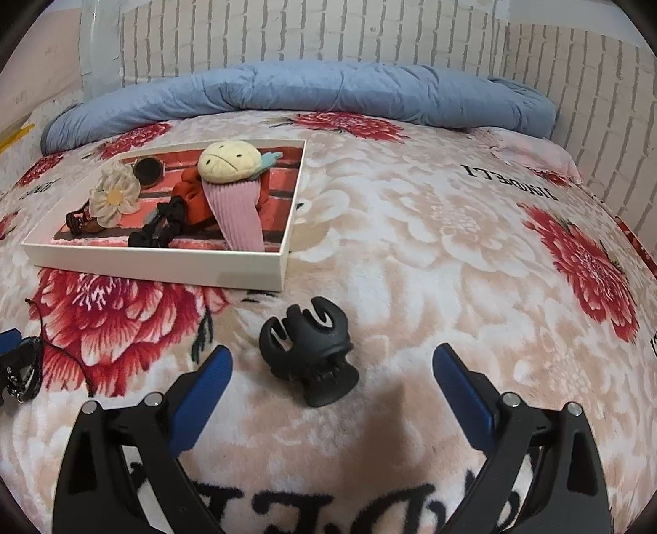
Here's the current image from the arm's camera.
What's the as-the-crow-flies distance from point 262,273 to the rolled blue quilt at pixel 297,94?
Options: 624 millimetres | 318 millimetres
-> 624 millimetres
Can you tell me which is farther away, the rolled blue quilt at pixel 297,94 or point 269,464?
Options: the rolled blue quilt at pixel 297,94 | point 269,464
-> the rolled blue quilt at pixel 297,94
So how much further back is point 347,157 than point 262,273, then?
Options: 177 millimetres | 284 millimetres
-> 177 millimetres
How far from point 286,184 is point 269,464?
Options: 148 millimetres | 498 millimetres | 271 millimetres
-> 271 millimetres
Report the depth value at point 263,370.
Options: 137 millimetres | 277 millimetres | 195 millimetres
-> 137 millimetres
Distance of point 290,86 from the lens?
Options: 569 millimetres | 996 millimetres
-> 569 millimetres
